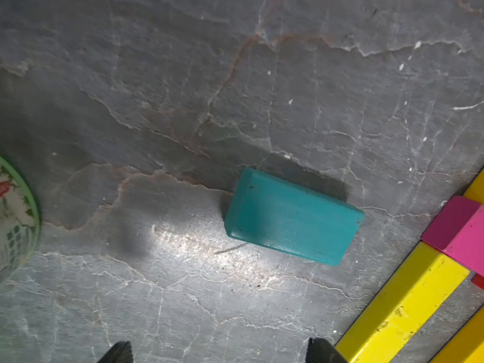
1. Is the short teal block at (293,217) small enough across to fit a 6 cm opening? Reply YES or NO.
YES
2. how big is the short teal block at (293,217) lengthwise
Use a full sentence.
Measured end to end, the short teal block at (293,217) is approximately 6.3 cm.
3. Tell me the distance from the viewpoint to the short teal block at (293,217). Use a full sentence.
The short teal block at (293,217) is at a depth of 11.6 cm.
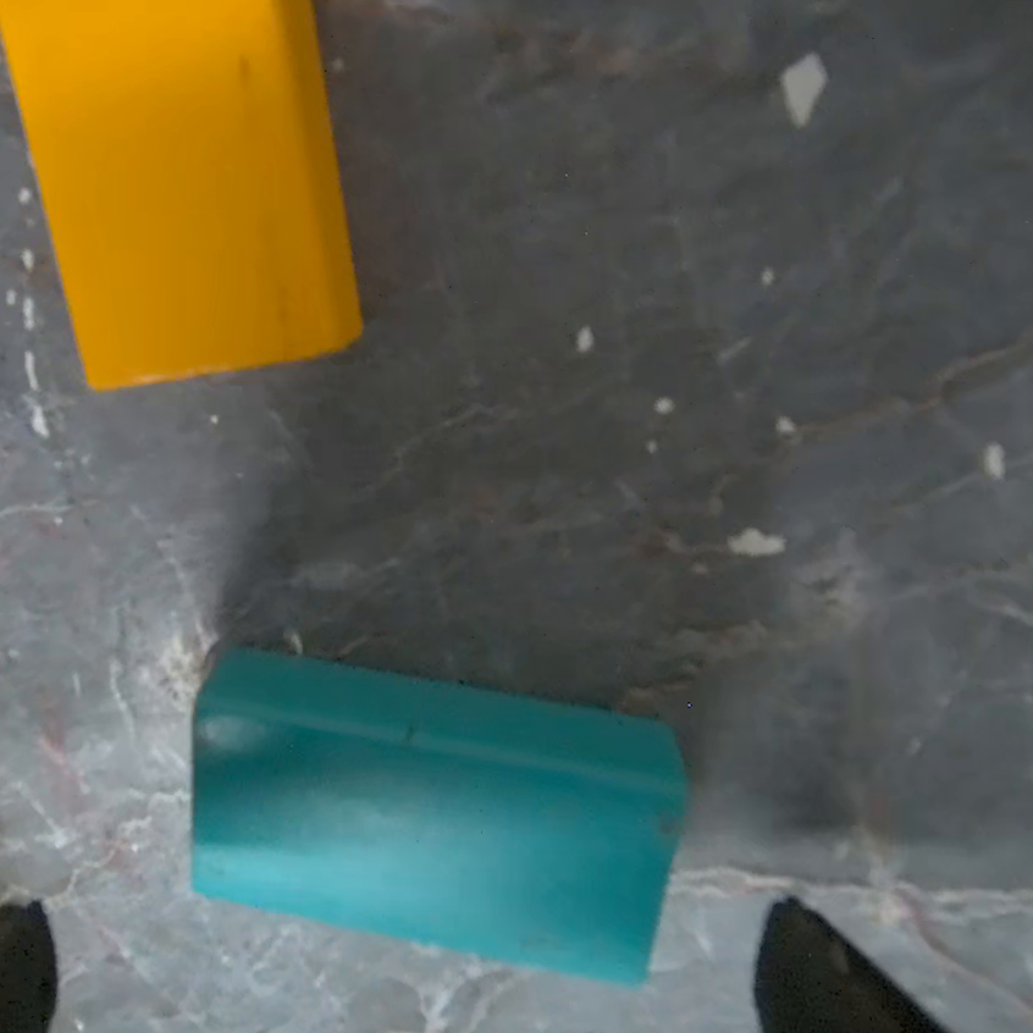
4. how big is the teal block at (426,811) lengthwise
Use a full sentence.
Measured end to end, the teal block at (426,811) is approximately 6.0 cm.
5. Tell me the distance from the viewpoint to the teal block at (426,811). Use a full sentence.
The teal block at (426,811) is at a depth of 10.1 cm.
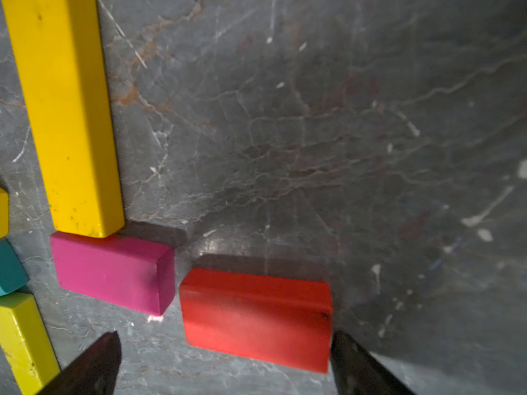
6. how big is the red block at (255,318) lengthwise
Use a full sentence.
Measured end to end, the red block at (255,318) is approximately 5.9 cm.
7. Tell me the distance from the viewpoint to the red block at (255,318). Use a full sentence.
The red block at (255,318) is at a depth of 9.1 cm.
